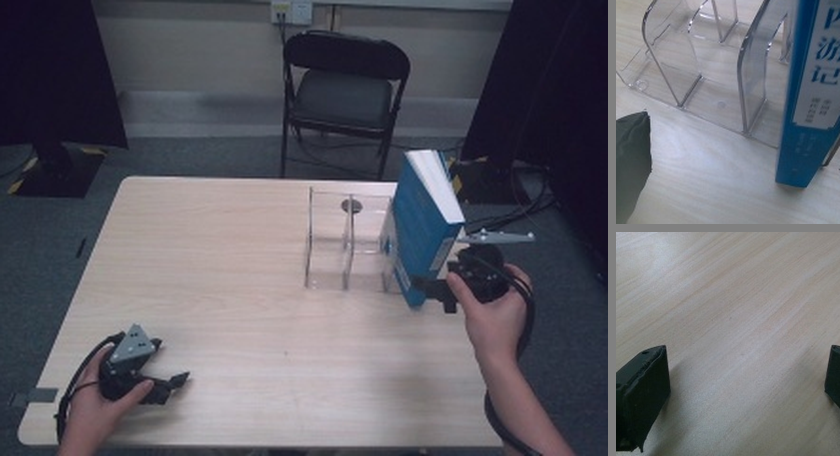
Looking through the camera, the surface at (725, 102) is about 290 millimetres away.
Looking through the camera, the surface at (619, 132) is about 80 millimetres away.
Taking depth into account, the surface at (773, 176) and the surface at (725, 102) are 94 millimetres apart.
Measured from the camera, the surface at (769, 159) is 253 millimetres away.
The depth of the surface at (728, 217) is 233 millimetres.
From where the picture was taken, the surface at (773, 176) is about 246 millimetres away.
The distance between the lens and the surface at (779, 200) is 235 millimetres.
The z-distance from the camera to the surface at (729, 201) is 240 millimetres.
